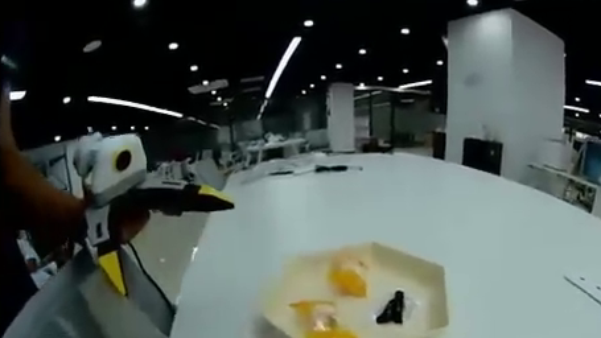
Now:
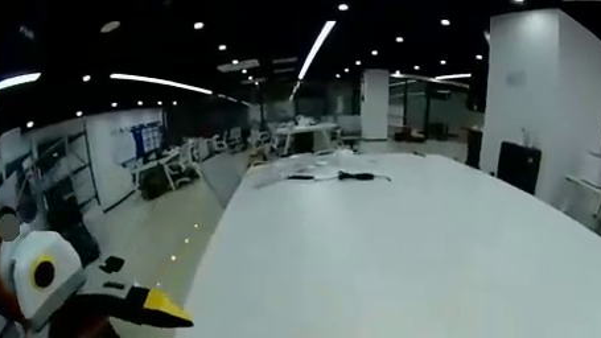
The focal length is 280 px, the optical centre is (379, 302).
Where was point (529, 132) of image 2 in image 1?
[489, 128]
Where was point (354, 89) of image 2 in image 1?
[320, 104]
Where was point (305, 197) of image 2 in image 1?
[286, 189]
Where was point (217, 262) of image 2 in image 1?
[220, 228]
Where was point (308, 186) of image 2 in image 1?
[288, 180]
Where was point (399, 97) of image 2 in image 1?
[364, 109]
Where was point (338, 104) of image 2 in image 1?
[305, 121]
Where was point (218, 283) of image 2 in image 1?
[224, 238]
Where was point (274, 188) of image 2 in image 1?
[257, 183]
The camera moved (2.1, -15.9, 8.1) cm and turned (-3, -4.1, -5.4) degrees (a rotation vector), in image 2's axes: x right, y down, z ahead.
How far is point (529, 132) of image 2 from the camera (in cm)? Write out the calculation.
In image 1: (489, 128)
Lens distortion: too large to triangulate
Depth ~ 204.6 cm
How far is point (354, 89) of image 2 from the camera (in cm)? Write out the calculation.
In image 1: (320, 104)
Lens distortion: too large to triangulate
Depth ~ 475.8 cm
